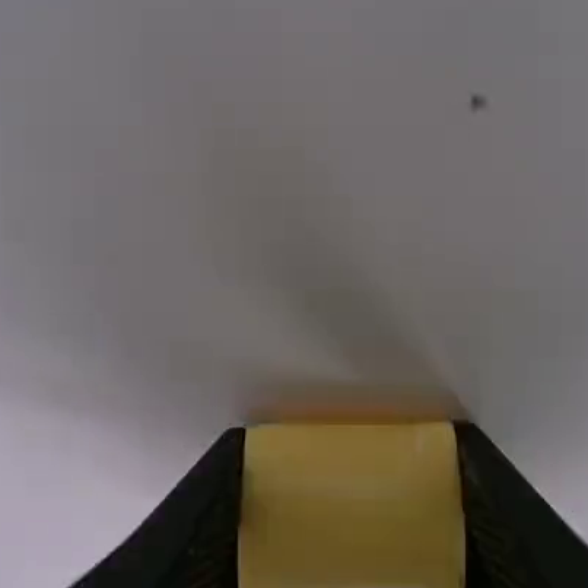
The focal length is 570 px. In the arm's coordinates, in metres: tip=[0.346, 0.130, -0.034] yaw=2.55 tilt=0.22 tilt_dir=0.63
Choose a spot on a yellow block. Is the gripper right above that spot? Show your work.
Yellow block: pixel (352, 512)
Going straight down, the gripper lands at: (357, 458)
Gap right in the image ≈ 0.000 m
Gap up in the image ≈ 0.006 m (measured in the arm's xy plane; from this camera angle, the point appears below the landing spot)
Image right, in the arm's axes = (cos(yaw), sin(yaw)) = (cos(2.55), sin(2.55)) = (-0.830, 0.558)
Image up, in the arm's axes = (-sin(yaw), cos(yaw)) = (-0.558, -0.830)
Move = gap right × image right + gap up × image up = 0.000 × (-0.830, 0.558) + 0.006 × (-0.558, -0.830) = (-0.003, -0.005) m
Goal = tip + move = (0.346, 0.130) + (-0.003, -0.005) = (0.343, 0.125) m
Distance to move = √((-0.003)² + (-0.005)²) = 0.006 m
Lined up (within 0.02 m)? 0.006 < 0.02, so yes
